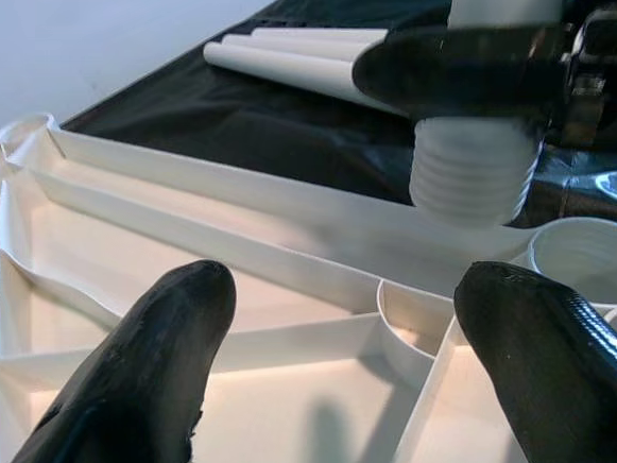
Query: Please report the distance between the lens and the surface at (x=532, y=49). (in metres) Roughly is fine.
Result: It's roughly 0.12 metres from the lens.
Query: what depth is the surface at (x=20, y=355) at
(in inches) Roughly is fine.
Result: The camera is 9 inches from the surface at (x=20, y=355).
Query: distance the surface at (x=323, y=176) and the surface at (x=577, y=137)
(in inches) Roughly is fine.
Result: About 7 inches apart.
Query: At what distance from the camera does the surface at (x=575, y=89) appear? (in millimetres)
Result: I'd say 124 millimetres.
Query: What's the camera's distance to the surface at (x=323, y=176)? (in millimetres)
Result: Maybe 303 millimetres.
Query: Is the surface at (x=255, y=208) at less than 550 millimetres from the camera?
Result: Yes.
